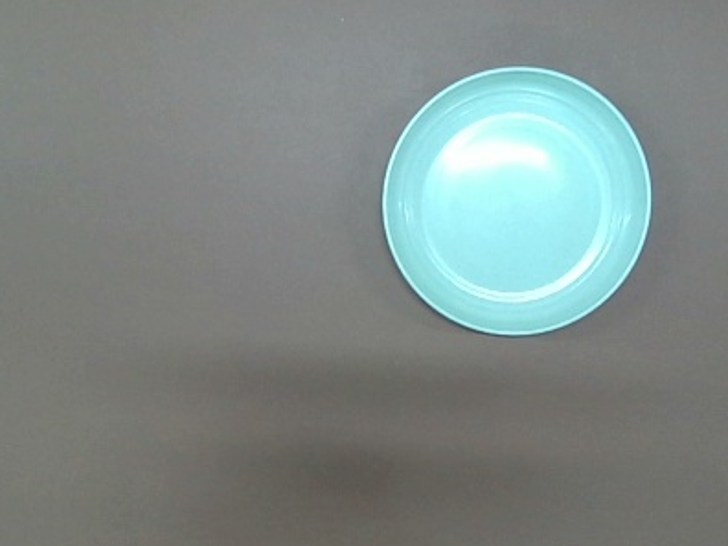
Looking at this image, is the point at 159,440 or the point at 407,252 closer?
the point at 407,252

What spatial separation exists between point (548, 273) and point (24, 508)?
1.557 ft

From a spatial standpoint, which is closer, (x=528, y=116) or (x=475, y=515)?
(x=528, y=116)

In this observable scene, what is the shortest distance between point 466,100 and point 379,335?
0.19 metres

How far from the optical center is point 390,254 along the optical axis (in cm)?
56.0

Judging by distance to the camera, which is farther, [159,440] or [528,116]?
[159,440]

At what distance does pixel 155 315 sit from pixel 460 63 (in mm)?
311

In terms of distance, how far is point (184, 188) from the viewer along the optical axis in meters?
0.57

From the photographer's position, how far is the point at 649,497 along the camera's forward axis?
1.840ft

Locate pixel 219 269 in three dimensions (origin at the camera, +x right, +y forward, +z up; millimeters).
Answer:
(-115, 570, 3)

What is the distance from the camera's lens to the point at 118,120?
1.857 ft

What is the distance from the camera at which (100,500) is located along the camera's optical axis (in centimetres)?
59.1

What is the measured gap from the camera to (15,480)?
59.5 centimetres

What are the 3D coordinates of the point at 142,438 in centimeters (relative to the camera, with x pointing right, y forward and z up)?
(-18.2, 58.4, -13.6)

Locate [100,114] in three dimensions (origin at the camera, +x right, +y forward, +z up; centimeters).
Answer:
(-20.7, 56.7, 12.4)

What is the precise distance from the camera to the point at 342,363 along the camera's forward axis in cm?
56.9

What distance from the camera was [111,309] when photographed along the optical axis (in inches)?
22.76

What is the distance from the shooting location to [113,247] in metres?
0.57

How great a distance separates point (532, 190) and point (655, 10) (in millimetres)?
162

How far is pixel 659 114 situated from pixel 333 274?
27.7cm

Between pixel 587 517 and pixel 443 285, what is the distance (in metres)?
0.22
